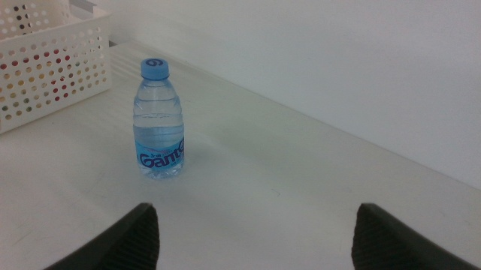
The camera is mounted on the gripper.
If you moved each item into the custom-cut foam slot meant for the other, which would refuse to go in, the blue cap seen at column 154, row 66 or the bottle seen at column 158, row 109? the bottle
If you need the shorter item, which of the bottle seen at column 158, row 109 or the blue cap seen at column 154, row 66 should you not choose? the bottle
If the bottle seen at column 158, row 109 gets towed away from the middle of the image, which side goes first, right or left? left
